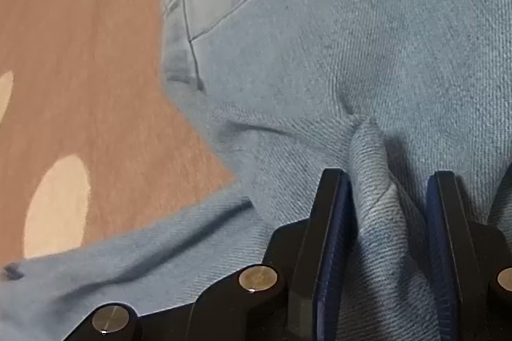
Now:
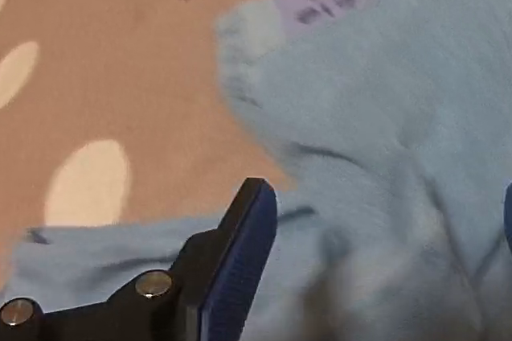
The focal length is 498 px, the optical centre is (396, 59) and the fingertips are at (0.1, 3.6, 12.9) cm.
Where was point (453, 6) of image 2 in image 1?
out of view
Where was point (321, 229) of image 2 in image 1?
[262, 227]
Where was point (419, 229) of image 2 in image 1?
[368, 210]
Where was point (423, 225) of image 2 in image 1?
[371, 204]
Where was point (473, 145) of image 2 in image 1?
[439, 84]
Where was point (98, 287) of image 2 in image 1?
[64, 320]
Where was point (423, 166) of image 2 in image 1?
[381, 125]
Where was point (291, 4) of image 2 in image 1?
out of view
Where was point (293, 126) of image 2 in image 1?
[232, 102]
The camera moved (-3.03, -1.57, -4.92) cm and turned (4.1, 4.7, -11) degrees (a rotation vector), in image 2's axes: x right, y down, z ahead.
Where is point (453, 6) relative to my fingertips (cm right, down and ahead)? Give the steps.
Same point in image 1: out of view, so can't triangulate
Depth by eye ≈ 24.2 cm
Right of the camera = (x - centre x) · depth / focal length = (453 - 396) · 24.2 / 498 = 2.8 cm
Down from the camera = (y - centre y) · depth / focal length = (6 - 59) · 24.2 / 498 = -2.6 cm
Offset = (right, down, depth) - fingertips = (2.8, -2.6, 24.2) - (0.1, 3.6, 12.9) = (2.7, -6.2, 11.3) cm
Between the fingers? no
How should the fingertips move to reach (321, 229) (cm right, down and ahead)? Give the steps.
Same point in image 1: (262, 227)
Lens distortion: noticeable, but triangulation still works here
With the camera's turn undone = (262, 227) rotated by (-4.1, -4.7, 11) degrees = (178, 238)
Shift in x = 178 - 321 = -143 px
Pixels from centre = 178 - 396 = -218 px
Depth = (focal length · move right - pixels from centre · move ahead) / shift = (498 · (-3.03) - (-218) · (-4.92)) / (-143) = (-1508.94 - 1072.56) / (-143) = -2581.5 / (-143) = 18.1 cm
Right of the camera ≈ -2.8 cm
Down from the camera ≈ 6.4 cm
Offset = (right, down, depth) - fingertips = (-2.8, 6.4, 18.1) - (0.1, 3.6, 12.9) = (-2.9, 2.8, 5.2) cm
Between the fingers? no
